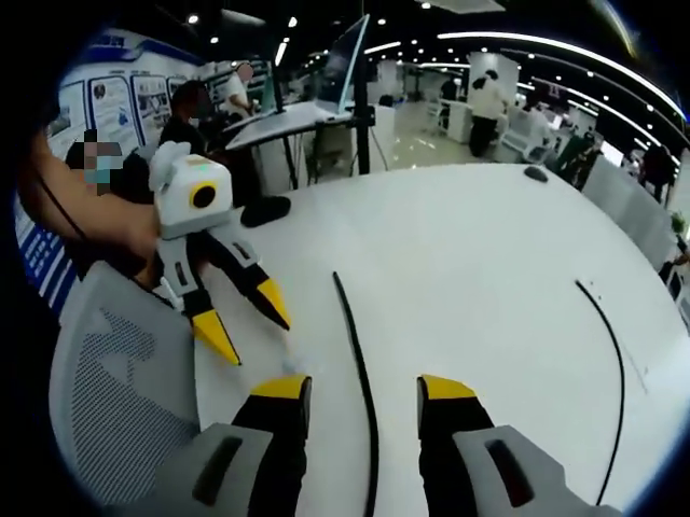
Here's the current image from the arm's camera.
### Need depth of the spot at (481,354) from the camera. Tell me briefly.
About 204 millimeters from the camera.

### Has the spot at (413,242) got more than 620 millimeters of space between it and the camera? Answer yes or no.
No.

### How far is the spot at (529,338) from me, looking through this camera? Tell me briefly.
I'd say 207 millimeters.

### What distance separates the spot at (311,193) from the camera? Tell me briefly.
454 millimeters.

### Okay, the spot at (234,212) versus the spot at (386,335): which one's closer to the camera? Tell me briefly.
The spot at (386,335) is closest.

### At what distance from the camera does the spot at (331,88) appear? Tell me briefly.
About 420 millimeters.

